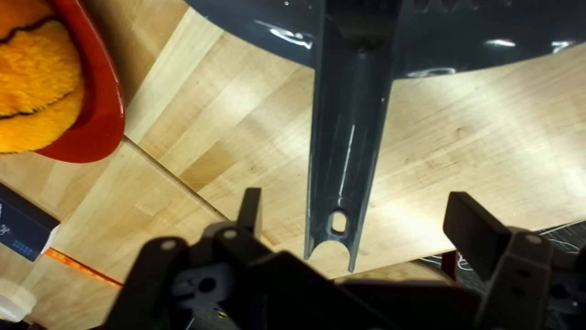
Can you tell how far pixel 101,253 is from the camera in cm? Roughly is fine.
about 59cm

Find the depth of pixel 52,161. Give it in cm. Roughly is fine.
about 42cm

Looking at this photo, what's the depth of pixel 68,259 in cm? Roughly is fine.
about 66cm

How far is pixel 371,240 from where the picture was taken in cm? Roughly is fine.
about 32cm

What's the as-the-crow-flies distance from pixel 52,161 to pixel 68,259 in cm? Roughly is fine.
about 34cm

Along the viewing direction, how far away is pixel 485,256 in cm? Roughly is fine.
about 13cm

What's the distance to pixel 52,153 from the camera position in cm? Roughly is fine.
about 36cm

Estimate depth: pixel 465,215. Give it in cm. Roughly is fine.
about 14cm

